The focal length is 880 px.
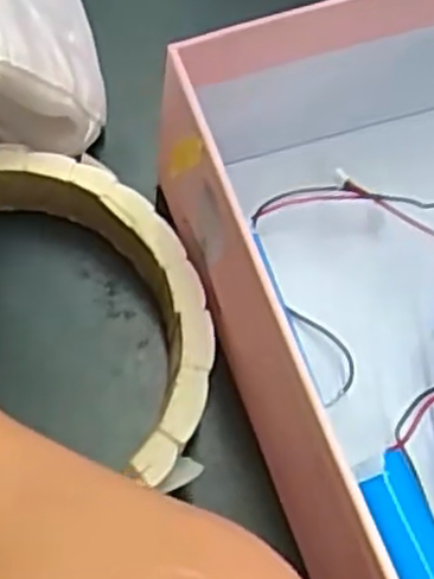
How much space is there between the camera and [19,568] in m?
0.10

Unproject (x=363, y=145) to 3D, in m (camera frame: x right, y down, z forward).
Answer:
(0.042, -0.042, 0.253)

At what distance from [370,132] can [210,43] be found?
7.7 cm

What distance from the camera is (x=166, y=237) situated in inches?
8.23

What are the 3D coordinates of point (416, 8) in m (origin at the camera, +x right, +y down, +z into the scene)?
(0.048, -0.067, 0.207)

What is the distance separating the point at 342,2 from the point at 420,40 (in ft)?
0.11

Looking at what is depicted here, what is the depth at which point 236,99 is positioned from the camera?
0.695 feet

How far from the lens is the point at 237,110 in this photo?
0.712 ft

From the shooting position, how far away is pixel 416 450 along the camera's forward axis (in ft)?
0.70

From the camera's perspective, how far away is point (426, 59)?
8.97 inches

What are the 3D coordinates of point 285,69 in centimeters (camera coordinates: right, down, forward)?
(1.6, -5.3, 20.8)

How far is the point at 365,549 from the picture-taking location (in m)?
0.15

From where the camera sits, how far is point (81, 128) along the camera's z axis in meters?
0.22

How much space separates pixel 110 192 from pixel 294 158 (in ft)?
0.20

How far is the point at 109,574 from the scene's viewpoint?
9.9 cm

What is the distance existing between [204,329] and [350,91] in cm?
7.5
